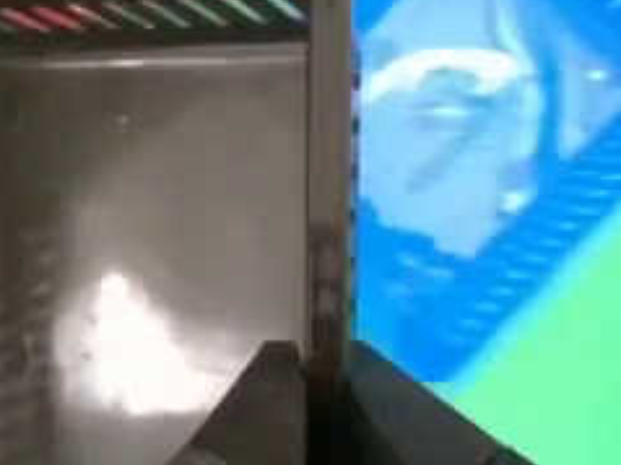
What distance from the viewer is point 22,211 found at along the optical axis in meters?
0.169

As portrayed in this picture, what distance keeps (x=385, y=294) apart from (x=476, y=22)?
10.3cm

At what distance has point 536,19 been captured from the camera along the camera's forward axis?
0.308 m

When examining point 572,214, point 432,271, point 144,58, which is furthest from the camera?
point 432,271

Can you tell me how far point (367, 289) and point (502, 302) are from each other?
52mm

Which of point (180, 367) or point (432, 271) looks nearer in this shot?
point (180, 367)

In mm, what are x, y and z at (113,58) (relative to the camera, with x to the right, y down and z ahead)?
(-38, -34, 160)

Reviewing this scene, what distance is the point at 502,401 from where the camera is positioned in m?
0.308

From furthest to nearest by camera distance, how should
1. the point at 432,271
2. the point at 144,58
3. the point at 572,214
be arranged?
the point at 432,271
the point at 572,214
the point at 144,58

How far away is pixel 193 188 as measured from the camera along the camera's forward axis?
160 mm

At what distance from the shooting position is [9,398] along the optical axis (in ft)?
0.572

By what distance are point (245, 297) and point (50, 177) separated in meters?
0.047

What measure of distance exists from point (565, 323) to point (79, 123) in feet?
0.671

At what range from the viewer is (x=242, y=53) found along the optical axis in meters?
0.155

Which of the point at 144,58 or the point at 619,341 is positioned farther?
the point at 619,341

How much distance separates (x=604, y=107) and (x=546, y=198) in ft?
0.126

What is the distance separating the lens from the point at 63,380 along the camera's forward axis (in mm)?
172

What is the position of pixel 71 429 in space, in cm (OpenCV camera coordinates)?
(-5.0, 4.1, 17.3)

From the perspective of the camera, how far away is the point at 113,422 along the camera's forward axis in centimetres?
17.1

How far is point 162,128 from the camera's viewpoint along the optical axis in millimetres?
160

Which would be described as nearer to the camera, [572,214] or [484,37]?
[572,214]

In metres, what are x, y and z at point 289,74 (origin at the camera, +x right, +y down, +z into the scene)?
(-0.004, -0.029, 0.154)

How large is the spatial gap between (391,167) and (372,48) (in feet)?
0.145
